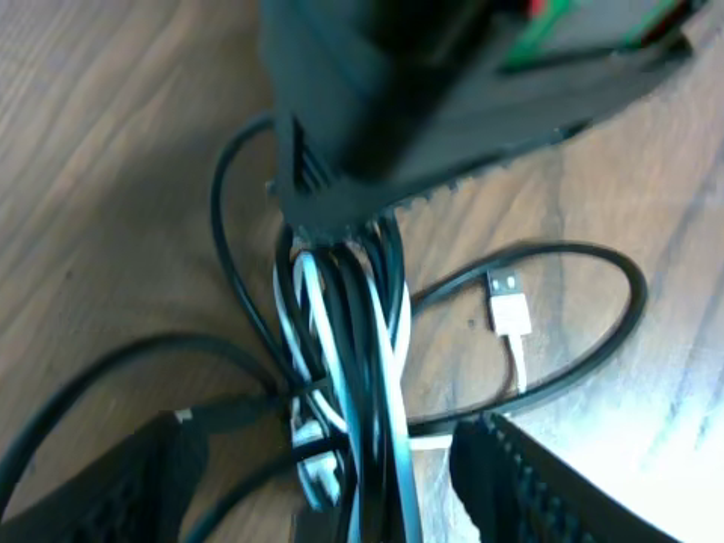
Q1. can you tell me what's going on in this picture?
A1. a dark gripper is over a bundle of black and white cables on a wooden surface, with a couple of cable ends sticking out.

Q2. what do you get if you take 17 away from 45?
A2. 45 minus 17 is 28.

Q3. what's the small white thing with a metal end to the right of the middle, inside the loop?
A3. a white usb plug

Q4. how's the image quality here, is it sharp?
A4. it's rather soft and blurry, with a bright glare in the bottom right corner.

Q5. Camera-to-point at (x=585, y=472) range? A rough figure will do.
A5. 19 cm.

